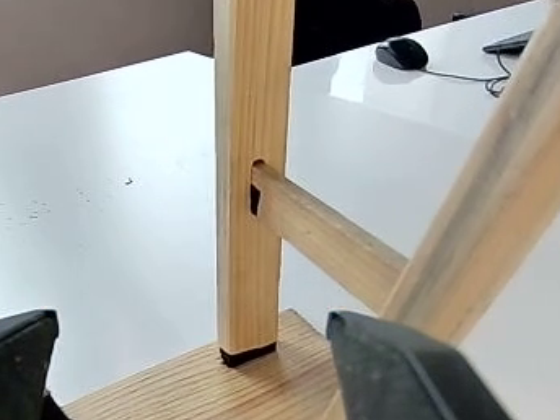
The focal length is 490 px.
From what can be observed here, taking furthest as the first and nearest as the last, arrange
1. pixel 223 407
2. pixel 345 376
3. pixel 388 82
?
pixel 388 82
pixel 223 407
pixel 345 376

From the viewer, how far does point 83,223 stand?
47.9 cm

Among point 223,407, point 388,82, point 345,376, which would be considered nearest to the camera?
point 345,376

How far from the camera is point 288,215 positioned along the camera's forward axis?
220 mm

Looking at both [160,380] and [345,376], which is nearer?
[345,376]

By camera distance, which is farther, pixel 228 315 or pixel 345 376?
pixel 228 315

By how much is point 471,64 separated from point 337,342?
33.06 inches

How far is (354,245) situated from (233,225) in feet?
0.26

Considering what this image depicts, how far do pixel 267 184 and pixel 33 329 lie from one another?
0.516 ft

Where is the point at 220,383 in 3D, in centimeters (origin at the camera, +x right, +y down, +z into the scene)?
(-3.4, 10.0, 27.2)

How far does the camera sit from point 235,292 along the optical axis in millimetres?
262

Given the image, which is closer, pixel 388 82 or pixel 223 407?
pixel 223 407

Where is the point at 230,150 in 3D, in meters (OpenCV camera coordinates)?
(-0.023, -0.027, 0.236)

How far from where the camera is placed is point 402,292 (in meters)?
0.14

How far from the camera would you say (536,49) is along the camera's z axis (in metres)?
0.11

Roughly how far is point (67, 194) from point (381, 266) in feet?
1.47

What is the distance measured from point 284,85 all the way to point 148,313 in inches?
7.93

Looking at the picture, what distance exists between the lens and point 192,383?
271mm

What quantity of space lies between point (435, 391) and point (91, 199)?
509mm

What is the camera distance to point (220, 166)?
0.805 feet

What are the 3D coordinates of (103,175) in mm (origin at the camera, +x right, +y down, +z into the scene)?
(-206, -42, 571)

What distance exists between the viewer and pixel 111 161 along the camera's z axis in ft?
1.96

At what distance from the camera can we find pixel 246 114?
23.3 centimetres
